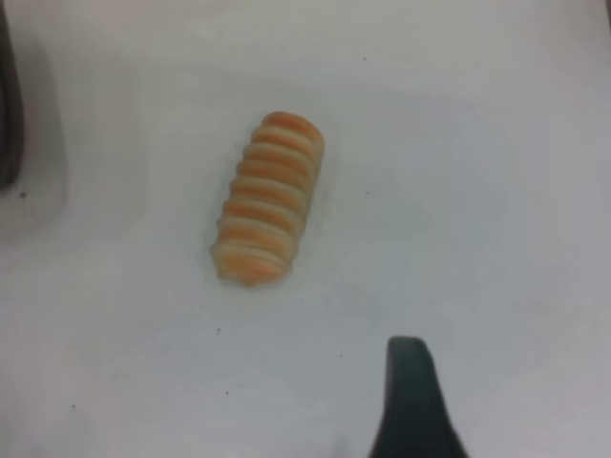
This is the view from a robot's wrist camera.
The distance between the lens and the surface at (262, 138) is 17.7 inches.
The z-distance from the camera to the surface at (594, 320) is 18.0 inches.
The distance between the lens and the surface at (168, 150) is 19.1 inches.
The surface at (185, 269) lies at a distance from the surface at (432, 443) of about 14.9 inches.
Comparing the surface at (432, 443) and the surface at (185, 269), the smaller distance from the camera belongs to the surface at (432, 443).
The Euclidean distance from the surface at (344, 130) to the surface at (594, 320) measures 9.9 inches.
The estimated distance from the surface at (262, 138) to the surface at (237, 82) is 3.6 inches.
